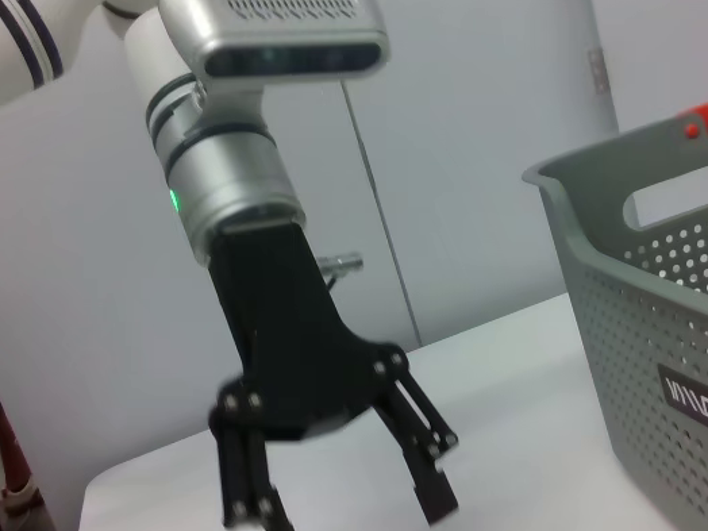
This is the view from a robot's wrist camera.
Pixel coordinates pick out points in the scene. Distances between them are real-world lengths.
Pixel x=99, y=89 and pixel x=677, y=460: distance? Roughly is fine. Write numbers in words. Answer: Fifty-nine centimetres
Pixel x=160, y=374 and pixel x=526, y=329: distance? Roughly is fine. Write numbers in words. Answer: Thirty-six centimetres
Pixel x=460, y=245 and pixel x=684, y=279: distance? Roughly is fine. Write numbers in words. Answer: Thirty-three centimetres
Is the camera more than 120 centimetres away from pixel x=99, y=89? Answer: No
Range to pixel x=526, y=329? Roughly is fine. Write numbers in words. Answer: Seventy-nine centimetres
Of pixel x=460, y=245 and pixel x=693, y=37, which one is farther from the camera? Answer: Pixel x=460, y=245
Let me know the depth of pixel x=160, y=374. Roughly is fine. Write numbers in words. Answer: Eighty-one centimetres
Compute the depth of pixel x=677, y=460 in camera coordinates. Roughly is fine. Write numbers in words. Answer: Forty-one centimetres
